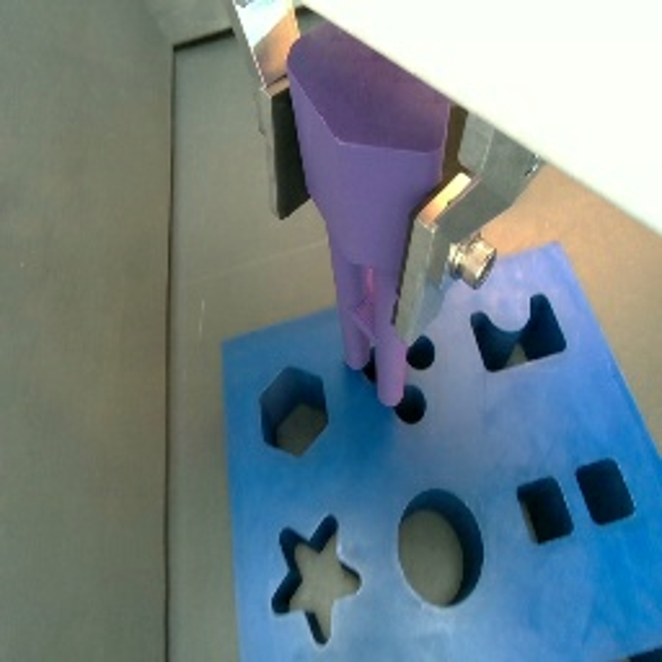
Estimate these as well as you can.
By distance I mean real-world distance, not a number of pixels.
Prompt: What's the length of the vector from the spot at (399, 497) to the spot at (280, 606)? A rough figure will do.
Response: They're about 8 cm apart.

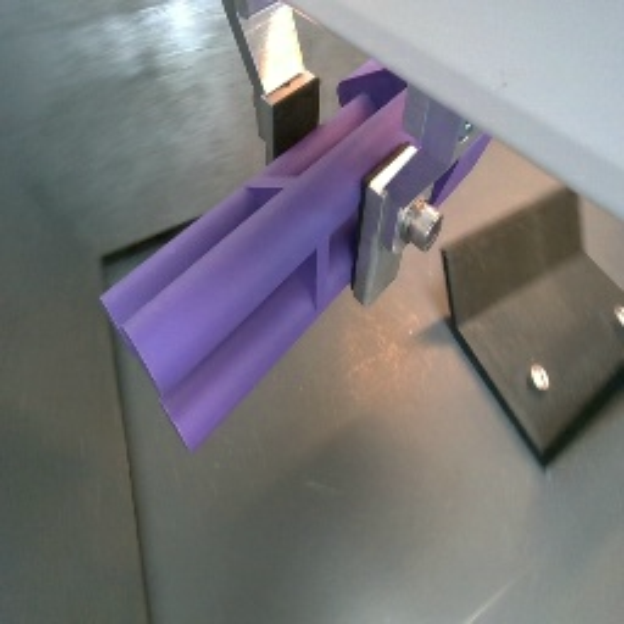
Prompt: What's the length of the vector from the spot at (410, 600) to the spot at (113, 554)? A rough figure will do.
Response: They're about 14 cm apart.

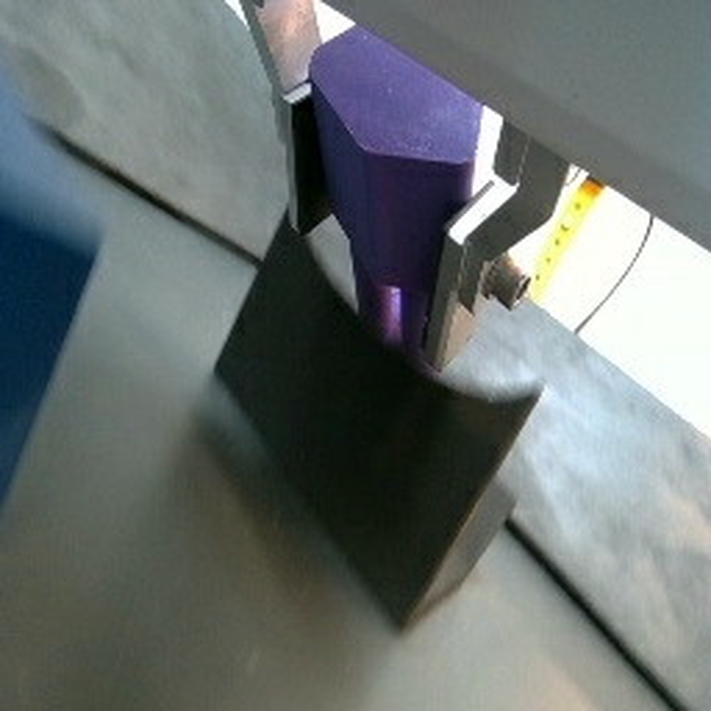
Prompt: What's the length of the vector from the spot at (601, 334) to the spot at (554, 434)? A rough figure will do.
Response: They're about 22 cm apart.

